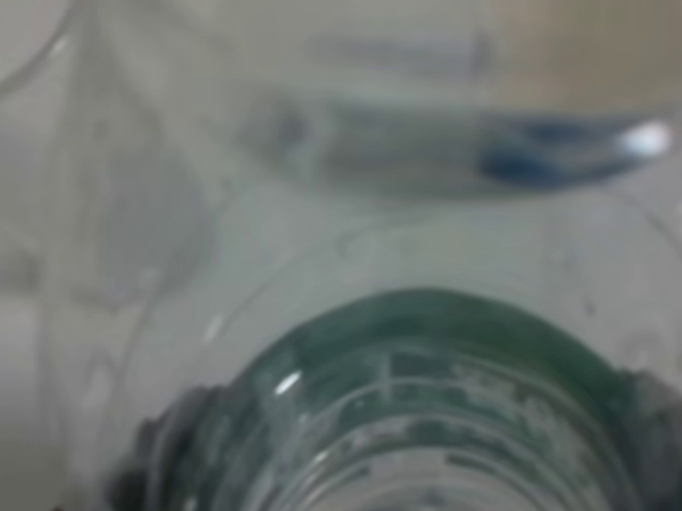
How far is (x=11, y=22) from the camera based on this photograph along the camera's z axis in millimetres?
281

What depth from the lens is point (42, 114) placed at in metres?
0.267

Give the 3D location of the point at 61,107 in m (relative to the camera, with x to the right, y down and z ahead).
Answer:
(-0.091, -0.048, 0.268)

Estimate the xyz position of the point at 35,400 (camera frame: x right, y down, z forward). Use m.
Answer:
(-0.084, 0.040, 0.231)

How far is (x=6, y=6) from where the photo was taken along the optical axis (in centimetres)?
28.4

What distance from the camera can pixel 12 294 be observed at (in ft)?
0.796

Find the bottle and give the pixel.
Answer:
(424, 380)

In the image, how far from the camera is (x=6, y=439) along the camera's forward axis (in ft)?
0.752

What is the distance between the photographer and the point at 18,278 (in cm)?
24.4

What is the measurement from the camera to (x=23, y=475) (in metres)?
0.225

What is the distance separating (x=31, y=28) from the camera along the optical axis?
0.280 metres
